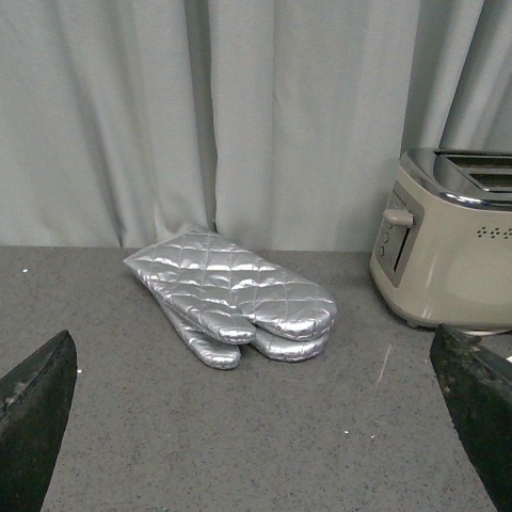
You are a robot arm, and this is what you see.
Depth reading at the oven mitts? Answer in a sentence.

In camera coordinates, the oven mitts has a depth of 20.8 inches.

